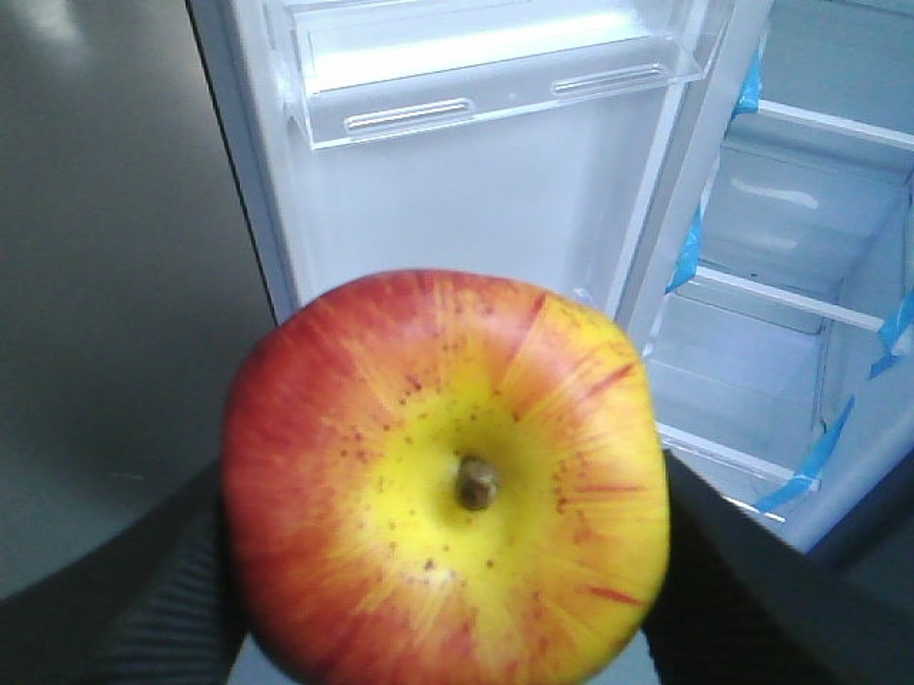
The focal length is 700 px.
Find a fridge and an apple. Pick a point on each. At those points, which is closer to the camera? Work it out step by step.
Fridge: pixel (687, 164), depth ≈ 65.6 cm
Apple: pixel (446, 477), depth ≈ 9.8 cm
Depths: 9.8 < 65.6
Answer: apple
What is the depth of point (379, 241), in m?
0.59
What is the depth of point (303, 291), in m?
0.56
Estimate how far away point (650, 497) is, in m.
0.10
